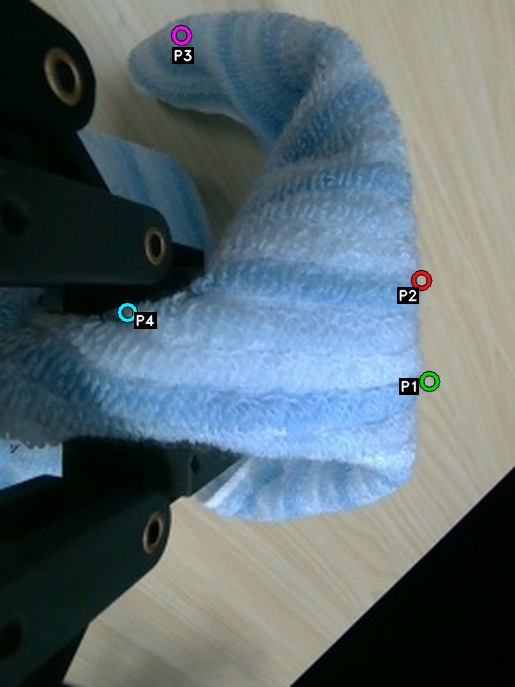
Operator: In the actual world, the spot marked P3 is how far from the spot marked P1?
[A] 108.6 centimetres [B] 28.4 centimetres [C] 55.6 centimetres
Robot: B
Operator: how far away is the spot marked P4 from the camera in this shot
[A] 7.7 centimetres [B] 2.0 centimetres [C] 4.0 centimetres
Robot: A
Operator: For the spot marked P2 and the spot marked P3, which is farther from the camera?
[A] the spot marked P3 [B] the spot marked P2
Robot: B
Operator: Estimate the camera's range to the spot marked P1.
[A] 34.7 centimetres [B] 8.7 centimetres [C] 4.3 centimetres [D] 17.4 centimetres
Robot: A
